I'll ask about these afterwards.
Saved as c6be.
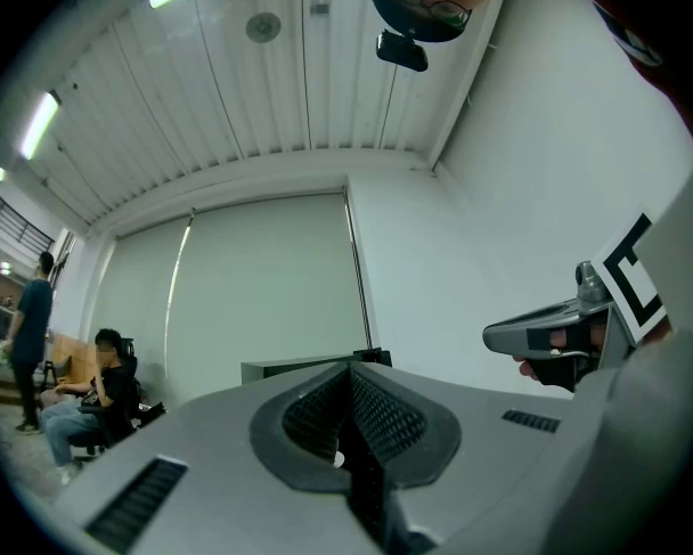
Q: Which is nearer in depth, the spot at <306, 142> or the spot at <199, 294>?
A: The spot at <199, 294>
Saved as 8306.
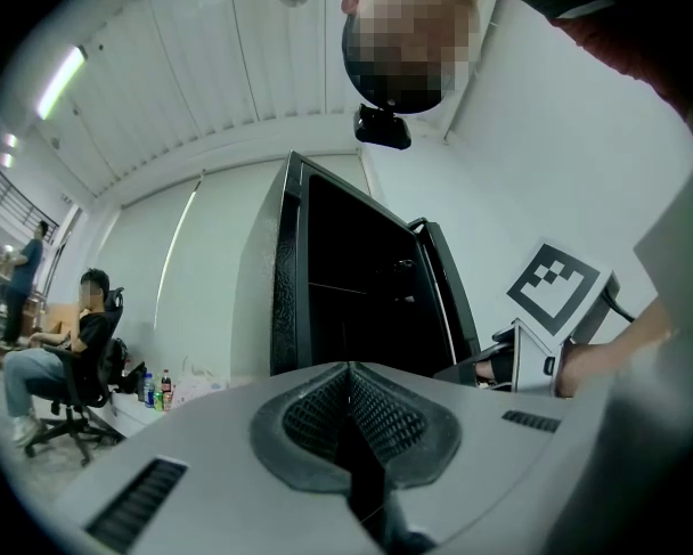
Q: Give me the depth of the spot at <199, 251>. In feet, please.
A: 3.8 ft
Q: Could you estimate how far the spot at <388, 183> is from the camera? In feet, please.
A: 4.2 ft
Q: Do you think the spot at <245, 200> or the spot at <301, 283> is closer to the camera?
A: The spot at <301, 283>
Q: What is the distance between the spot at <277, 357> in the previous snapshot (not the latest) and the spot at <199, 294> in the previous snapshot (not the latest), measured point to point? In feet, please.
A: 3.2 ft
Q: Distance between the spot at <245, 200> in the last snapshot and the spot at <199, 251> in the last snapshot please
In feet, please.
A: 1.9 ft
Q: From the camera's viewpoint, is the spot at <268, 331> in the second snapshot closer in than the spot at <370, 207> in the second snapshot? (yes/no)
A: Yes
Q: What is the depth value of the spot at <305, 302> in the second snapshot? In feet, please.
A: 0.5 ft
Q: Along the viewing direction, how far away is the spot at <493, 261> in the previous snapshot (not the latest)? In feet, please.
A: 4.5 ft
